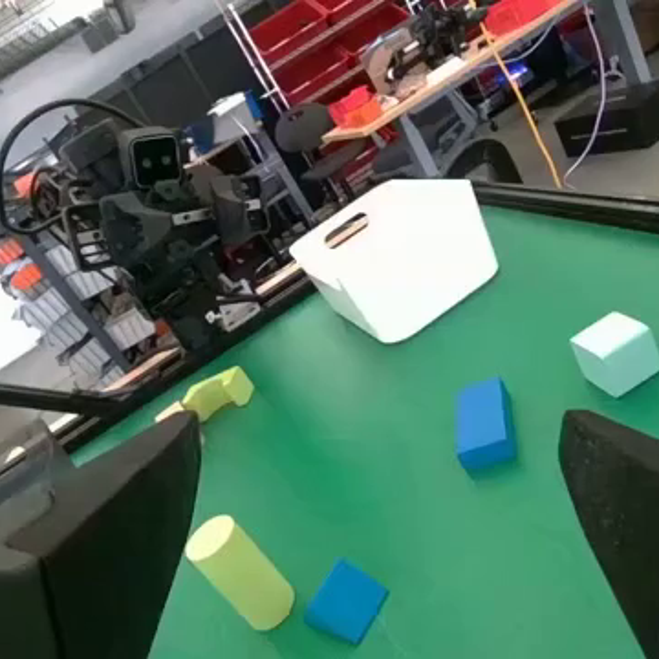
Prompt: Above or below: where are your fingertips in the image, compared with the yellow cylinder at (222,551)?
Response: Above.

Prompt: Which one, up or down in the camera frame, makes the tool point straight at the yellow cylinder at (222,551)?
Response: Down.

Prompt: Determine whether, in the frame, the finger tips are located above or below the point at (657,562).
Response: Above.

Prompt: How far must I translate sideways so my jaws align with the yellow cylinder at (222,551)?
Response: 5.9 cm left.

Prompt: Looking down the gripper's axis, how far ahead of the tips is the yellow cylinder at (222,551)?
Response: 13.7 cm.

